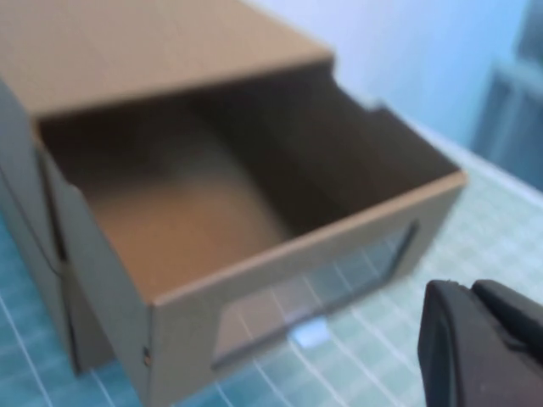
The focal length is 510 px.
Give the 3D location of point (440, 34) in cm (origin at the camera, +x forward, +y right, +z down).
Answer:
(109.1, 35.0, -36.6)

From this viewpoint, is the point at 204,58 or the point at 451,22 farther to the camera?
the point at 451,22

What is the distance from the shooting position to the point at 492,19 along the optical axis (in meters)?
1.16

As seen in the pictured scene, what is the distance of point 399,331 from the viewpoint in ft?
1.94

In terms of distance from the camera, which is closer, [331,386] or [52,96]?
[52,96]

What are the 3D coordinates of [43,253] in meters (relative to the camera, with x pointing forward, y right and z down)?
(0.452, -0.200, 0.039)

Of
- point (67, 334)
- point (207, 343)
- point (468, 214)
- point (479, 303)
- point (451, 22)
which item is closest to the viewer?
point (479, 303)

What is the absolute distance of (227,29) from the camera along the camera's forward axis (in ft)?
1.70

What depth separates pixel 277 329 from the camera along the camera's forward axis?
409mm

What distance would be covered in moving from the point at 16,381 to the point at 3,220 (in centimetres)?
24.7

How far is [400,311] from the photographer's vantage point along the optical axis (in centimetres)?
61.4

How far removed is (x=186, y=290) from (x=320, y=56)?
29.4 centimetres

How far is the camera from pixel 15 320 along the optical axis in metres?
0.57

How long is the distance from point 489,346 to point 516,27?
135.3 cm

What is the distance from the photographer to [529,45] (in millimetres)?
1297

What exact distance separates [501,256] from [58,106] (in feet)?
1.93

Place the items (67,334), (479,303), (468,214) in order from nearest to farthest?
(479,303) < (67,334) < (468,214)

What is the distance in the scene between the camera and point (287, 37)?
1.686 feet

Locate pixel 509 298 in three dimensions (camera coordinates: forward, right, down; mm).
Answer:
(103, 47, 18)

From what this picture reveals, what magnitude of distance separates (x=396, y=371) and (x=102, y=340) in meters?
0.30

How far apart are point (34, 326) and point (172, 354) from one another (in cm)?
31.3

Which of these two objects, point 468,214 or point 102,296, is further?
point 468,214

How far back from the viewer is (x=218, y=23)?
0.53m
